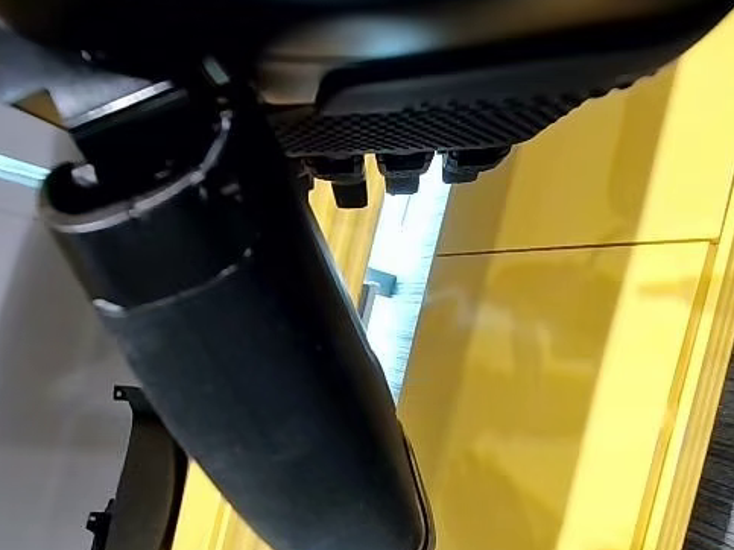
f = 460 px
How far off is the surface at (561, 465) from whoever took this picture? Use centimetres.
47.1
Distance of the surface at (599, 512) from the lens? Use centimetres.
42.9
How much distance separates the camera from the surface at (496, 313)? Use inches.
24.7
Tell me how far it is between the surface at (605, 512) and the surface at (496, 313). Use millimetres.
273
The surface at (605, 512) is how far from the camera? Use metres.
0.424
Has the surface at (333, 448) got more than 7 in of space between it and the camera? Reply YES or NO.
NO
